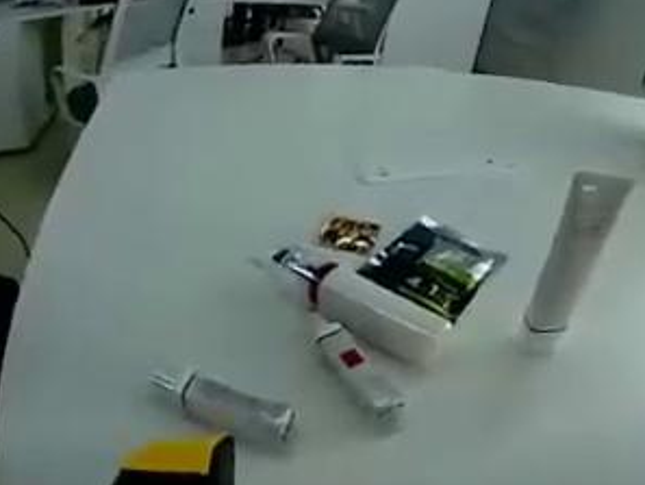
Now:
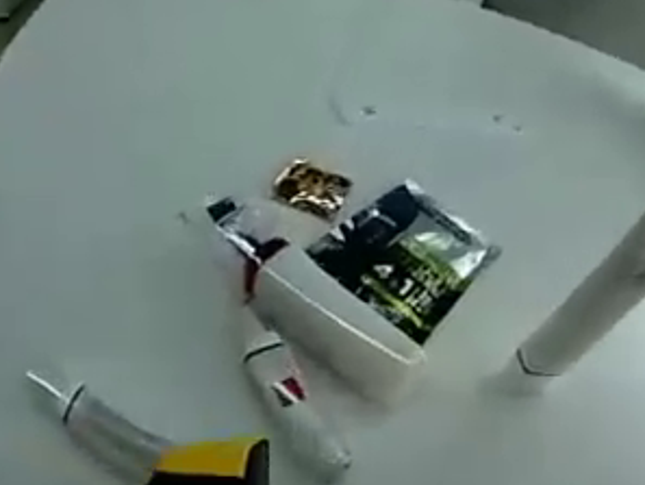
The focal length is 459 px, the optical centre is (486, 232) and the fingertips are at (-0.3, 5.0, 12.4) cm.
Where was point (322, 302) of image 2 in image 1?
[369, 300]
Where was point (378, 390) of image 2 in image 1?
[416, 356]
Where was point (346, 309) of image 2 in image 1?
[388, 304]
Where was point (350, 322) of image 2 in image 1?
[392, 313]
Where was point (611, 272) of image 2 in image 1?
[567, 230]
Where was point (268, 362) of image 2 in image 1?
[333, 342]
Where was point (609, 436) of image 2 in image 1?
[622, 379]
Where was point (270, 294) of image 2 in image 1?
[329, 300]
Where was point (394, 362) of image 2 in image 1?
[426, 338]
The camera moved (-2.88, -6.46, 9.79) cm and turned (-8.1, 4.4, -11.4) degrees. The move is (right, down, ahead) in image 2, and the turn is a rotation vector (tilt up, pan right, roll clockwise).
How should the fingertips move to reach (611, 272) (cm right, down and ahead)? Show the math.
Match in image 1: (567, 230)
Lens distortion: small
With the camera's turn undone = (567, 230) rotated by (8.1, -4.4, 11.4) degrees = (537, 178)
Parallax in y = 178 − 272 = -94 px
Pixels from centre = 178 − 232 = -54 px
Depth = (focal length × move down − pixels from centre × move ahead) ÷ parallax = (459 × (-6.46) − (-54) × 9.79) ÷ (-94) = (-2965.14 − (-528.66)) ÷ (-94) = -2436.48 ÷ (-94) = 25.9 cm
Right of the camera ≈ 7.3 cm
Down from the camera ≈ 2.3 cm
From the fingertips = (right, down, depth) − fingertips = (7.3, 2.3, 25.9) − (-0.3, 5.0, 12.4) = (7.6, -2.7, 13.5) cm
If I closed now, would that point be between the fingertips? no
